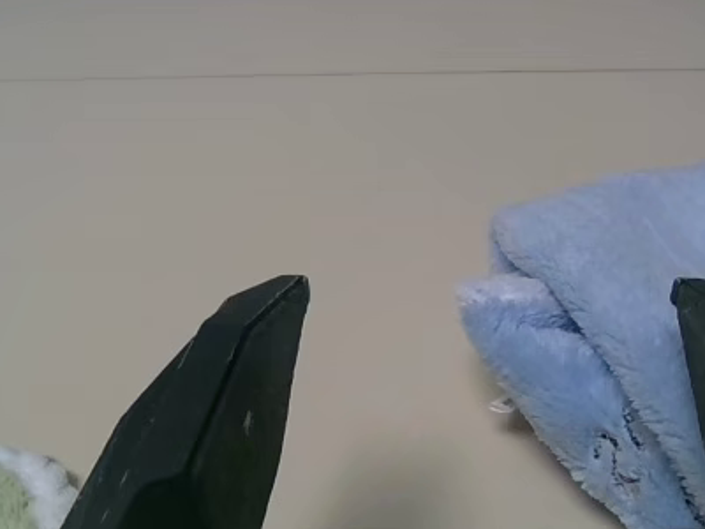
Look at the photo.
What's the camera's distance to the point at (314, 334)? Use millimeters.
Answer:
199mm.
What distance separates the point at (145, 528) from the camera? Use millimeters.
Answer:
73mm.
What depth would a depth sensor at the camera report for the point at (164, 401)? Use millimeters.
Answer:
84mm.
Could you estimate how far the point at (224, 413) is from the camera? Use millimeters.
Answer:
84mm.
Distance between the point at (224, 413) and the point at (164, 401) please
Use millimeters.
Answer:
7mm.
